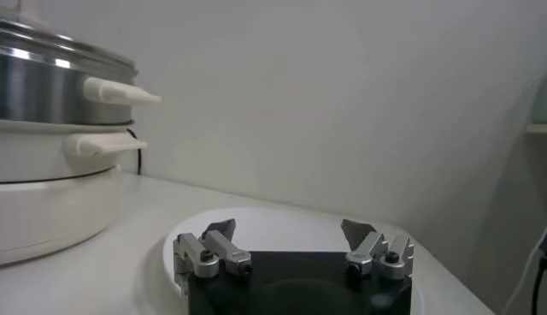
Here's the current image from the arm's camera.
[INFO] the plate located at <282, 218> observed depth: 50.6cm
[INFO] farther of the surface at <110, 170> and the surface at <219, 212>: The surface at <219, 212>
[INFO] the surface at <234, 176> camera distance: 66.6cm
[INFO] the surface at <314, 38> depth estimate: 60.8cm
[INFO] estimated depth of the surface at <170, 246>: 31.9cm
[INFO] viewer distance to the surface at <446, 252>: 67.7cm
[INFO] range to the surface at <403, 167>: 64.7cm
[INFO] the plate located at <282, 218>–the surface at <110, 170> distance: 28.4cm
